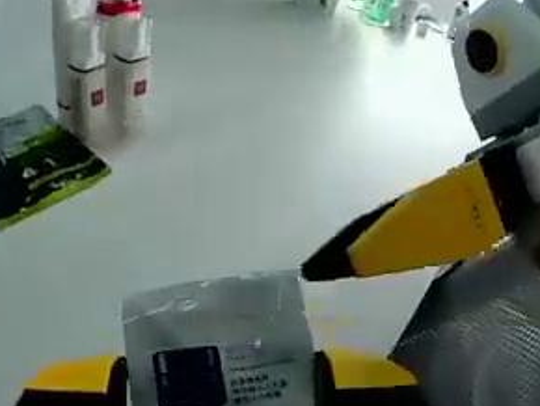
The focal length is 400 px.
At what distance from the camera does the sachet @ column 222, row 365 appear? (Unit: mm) Estimated at 114 mm.
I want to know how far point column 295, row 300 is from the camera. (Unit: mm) It's about 134 mm away.
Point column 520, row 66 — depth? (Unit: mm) Around 150 mm.
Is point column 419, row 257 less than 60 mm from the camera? no
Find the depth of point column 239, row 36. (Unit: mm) 690 mm from the camera.
